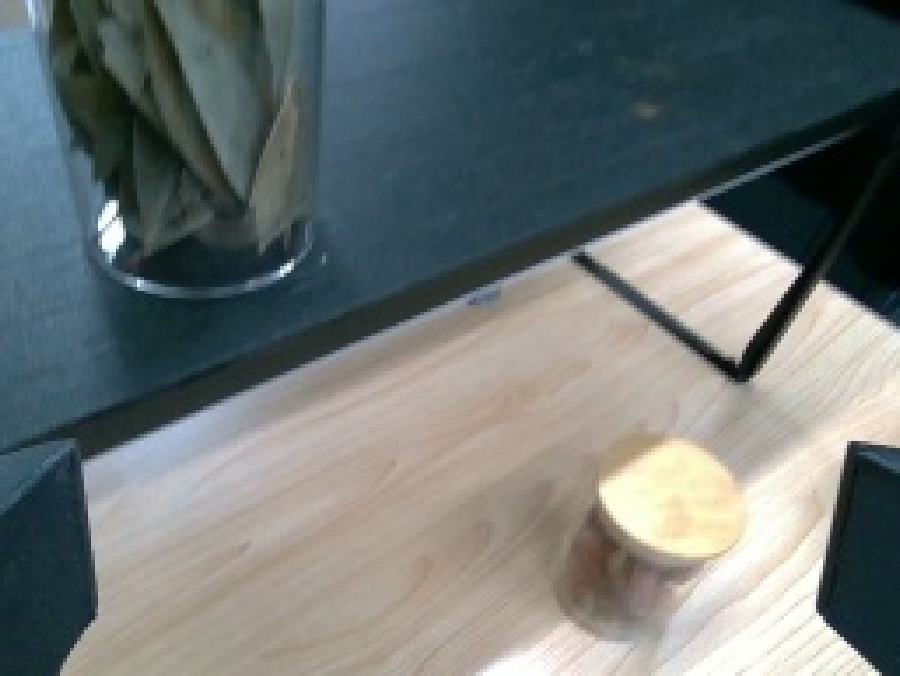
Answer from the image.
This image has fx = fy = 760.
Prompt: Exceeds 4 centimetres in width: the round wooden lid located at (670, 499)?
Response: Yes.

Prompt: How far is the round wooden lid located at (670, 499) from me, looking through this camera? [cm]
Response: Depth: 37.2 centimetres.

